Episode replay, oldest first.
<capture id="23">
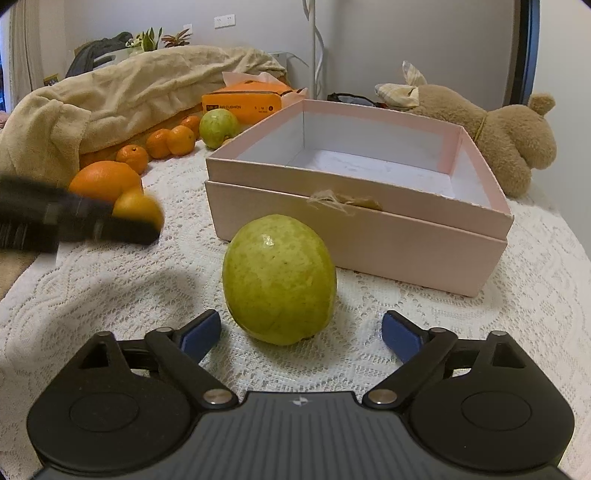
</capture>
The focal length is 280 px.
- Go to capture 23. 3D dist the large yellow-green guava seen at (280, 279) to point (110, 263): 6.6 inches
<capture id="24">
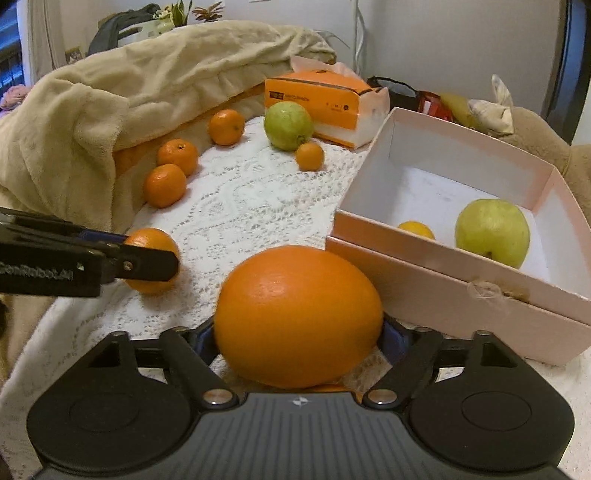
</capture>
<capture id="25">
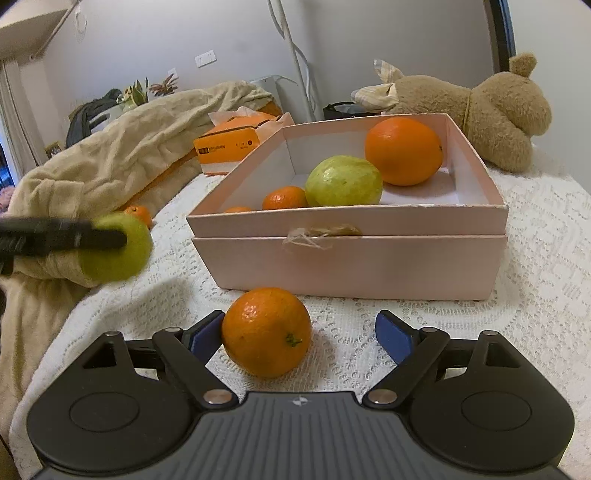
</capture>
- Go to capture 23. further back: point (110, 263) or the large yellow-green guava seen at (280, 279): point (110, 263)
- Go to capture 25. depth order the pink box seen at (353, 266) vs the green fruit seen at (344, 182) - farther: the green fruit
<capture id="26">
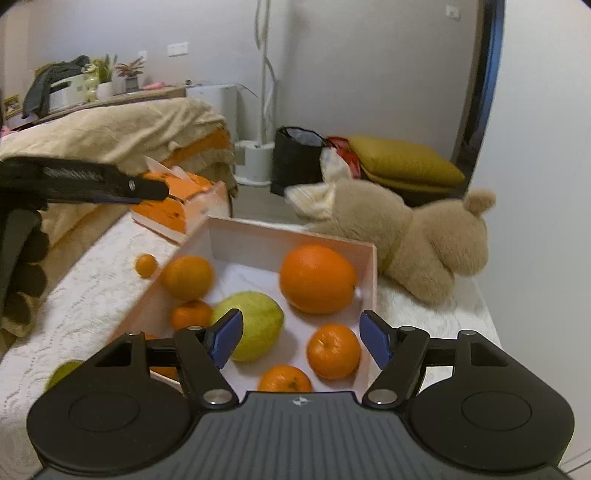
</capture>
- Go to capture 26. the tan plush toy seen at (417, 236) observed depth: 11.5 inches
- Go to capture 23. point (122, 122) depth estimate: 12.5 inches
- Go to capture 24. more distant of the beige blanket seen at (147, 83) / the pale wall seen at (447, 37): the pale wall
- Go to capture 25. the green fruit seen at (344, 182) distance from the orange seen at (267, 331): 5.0 inches
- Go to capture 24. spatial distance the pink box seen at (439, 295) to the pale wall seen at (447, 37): 69.3 inches
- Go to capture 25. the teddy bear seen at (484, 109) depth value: 9.2 inches
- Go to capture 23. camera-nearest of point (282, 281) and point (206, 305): point (282, 281)
